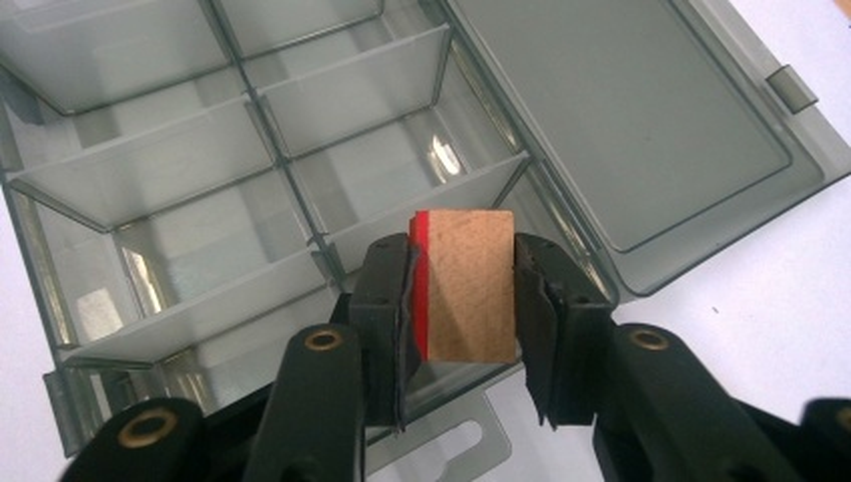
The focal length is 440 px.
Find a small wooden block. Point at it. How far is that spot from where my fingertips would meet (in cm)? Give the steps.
Where the fingertips would meet: pixel (459, 266), depth ~ 11.2 cm
Small wooden block: pixel (462, 237), depth ~ 8.6 cm
Ahead = object depth - fingertip depth = 8.6 - 11.2 = -2.6 cm
Right of the fingertips ~ -0.1 cm
Down from the fingertips ~ -0.7 cm
Distance = sqrt(ahead**2 + right**2 + down**2) = sqrt((-2.6)**2 + (-0.1)**2 + (-0.7)**2) = 2.7 cm
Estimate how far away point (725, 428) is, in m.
0.05
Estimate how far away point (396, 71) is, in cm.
14.1
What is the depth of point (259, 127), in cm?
13.2
